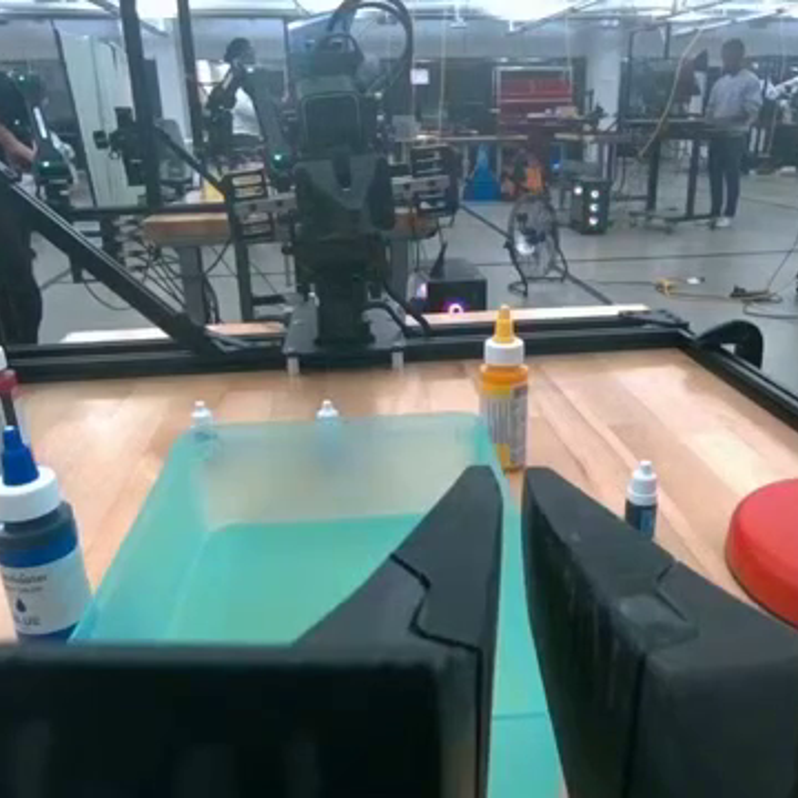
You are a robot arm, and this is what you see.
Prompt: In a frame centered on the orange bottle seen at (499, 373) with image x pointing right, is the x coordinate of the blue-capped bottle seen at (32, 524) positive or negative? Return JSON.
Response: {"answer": "negative"}

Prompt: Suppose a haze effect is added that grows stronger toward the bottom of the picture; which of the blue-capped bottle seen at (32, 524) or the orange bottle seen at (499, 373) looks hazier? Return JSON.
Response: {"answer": "the blue-capped bottle"}

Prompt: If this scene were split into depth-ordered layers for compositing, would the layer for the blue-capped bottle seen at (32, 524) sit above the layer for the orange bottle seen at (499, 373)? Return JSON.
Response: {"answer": "yes"}

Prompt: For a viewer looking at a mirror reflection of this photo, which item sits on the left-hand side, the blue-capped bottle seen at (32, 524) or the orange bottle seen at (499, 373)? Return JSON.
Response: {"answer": "the orange bottle"}

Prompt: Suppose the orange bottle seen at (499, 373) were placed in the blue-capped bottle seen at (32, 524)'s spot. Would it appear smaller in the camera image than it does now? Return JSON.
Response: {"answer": "no"}

